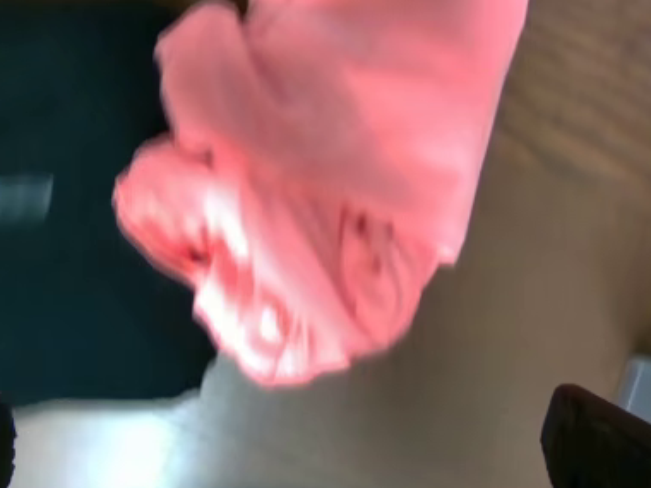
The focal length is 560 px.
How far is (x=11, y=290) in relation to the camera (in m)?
0.207

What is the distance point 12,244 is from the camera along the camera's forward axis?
0.206 m

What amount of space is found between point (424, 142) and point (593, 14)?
5.11 inches

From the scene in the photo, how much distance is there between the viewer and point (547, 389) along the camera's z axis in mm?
296

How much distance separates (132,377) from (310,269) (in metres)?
0.088

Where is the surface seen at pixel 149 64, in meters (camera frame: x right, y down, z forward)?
(-0.069, -0.071, 0.209)

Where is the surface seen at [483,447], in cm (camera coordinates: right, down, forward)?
(7.8, 10.2, 29.2)

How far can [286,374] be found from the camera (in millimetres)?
241

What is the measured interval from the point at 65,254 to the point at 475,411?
209mm

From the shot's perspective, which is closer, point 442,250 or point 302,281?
point 302,281

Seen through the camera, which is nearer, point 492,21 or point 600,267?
point 492,21

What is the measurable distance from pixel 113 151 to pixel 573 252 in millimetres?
226

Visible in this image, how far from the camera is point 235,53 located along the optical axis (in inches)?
8.07

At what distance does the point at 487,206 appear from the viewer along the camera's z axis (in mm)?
283

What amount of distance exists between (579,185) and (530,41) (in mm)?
76

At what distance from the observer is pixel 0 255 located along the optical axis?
0.673ft

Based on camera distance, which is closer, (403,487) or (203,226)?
(203,226)

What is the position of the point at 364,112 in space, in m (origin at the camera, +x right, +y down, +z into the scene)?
(0.015, -0.053, 0.224)

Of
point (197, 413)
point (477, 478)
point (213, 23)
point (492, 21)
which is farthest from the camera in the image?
point (477, 478)

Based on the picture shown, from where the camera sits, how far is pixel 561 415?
0.310 feet

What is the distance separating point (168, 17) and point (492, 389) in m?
0.232

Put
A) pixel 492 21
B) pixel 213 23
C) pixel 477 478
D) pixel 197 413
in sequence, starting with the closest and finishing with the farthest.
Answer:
pixel 213 23 < pixel 492 21 < pixel 197 413 < pixel 477 478

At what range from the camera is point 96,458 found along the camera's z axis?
0.258m
